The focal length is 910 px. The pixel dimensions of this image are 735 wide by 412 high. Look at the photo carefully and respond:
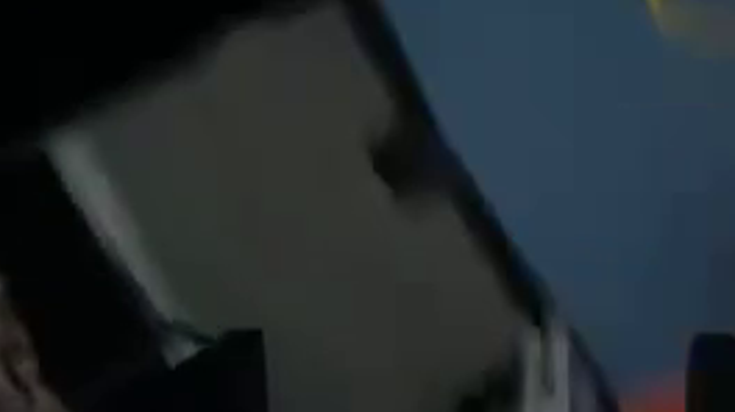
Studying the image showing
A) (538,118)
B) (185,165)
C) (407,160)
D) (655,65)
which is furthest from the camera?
(185,165)

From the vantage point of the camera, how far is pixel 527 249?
11.40 inches

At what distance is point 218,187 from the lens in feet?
5.494

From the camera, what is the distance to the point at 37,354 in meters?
1.801

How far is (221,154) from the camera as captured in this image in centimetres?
162.2

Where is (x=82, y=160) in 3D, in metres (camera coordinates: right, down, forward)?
(-0.591, -0.096, 1.901)

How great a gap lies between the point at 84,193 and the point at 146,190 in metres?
0.194

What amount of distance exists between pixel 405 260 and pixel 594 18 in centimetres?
125.5

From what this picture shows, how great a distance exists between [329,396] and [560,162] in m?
1.577

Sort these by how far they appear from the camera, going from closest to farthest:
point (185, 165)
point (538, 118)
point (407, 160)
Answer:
point (538, 118), point (407, 160), point (185, 165)

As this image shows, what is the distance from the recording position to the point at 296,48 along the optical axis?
55.53 inches

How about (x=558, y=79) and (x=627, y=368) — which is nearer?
(x=558, y=79)

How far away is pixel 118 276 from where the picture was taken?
1.957 m

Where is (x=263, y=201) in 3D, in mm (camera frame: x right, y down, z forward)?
(-184, -8, 1620)

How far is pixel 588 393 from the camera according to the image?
0.980 ft

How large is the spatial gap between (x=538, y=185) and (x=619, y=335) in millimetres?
55

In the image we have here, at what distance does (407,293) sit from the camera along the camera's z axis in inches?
59.87

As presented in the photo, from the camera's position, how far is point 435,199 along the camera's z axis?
30.0 cm

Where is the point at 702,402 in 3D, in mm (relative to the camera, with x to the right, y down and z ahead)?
(38, 22, 101)

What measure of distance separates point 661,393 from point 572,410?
0.272ft

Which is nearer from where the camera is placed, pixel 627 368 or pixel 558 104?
pixel 558 104

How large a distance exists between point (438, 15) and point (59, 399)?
1.728 m

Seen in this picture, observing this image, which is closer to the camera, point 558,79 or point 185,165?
point 558,79
